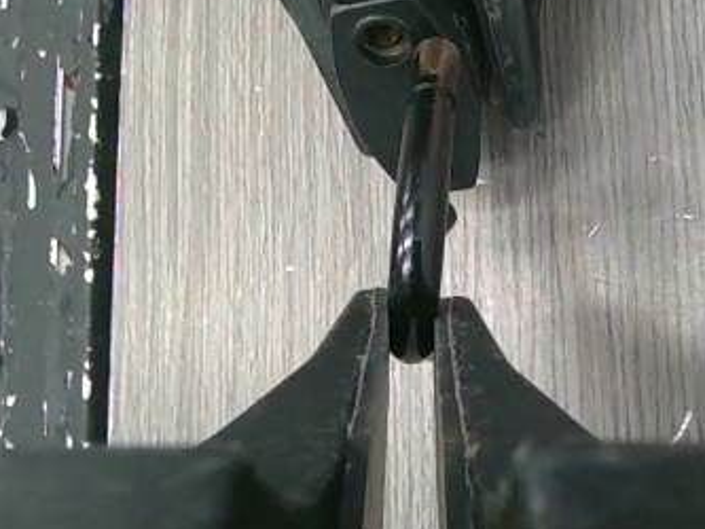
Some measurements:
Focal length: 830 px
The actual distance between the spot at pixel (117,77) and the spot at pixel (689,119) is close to 18.7 centimetres.
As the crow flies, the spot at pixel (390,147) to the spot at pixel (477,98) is 2.1 centimetres.
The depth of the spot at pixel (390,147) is 17.6 centimetres.
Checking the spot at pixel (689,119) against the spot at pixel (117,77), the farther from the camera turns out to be the spot at pixel (117,77).
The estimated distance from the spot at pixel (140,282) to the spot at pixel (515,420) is 20.0 centimetres.
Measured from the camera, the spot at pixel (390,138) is 17.3 centimetres away.
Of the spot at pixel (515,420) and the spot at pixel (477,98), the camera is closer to the spot at pixel (515,420).
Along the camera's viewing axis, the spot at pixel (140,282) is 26.9 centimetres out.
